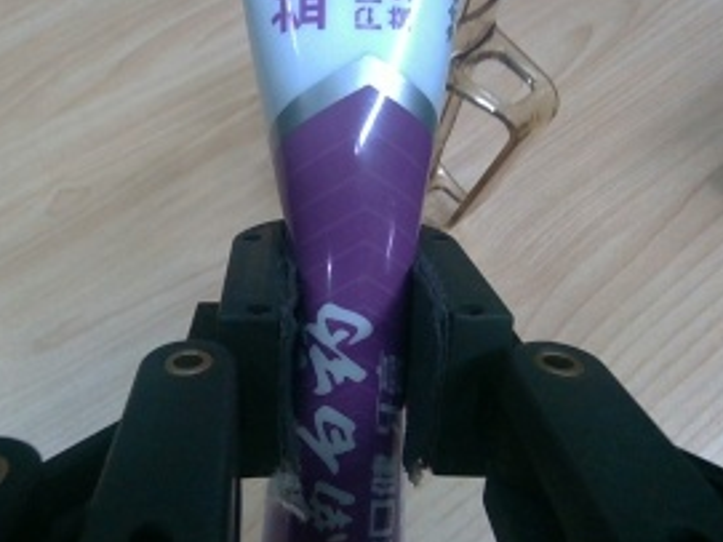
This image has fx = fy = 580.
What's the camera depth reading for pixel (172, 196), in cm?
24.8 centimeters
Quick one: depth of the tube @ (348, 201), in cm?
8.4 centimeters
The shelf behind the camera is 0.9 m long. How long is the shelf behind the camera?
0.9 m
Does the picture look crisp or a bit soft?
A bit soft and grainy
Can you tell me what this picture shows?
A black gripper is holding a purple and white tube with Chinese characters on it above a light wood-grain surface, with a clear amber plastic object behind it.
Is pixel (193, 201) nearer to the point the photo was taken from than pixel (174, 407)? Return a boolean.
false
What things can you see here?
A purple and white tube, black gripper jaws, a clear amber plastic object and a wood-grain surface.
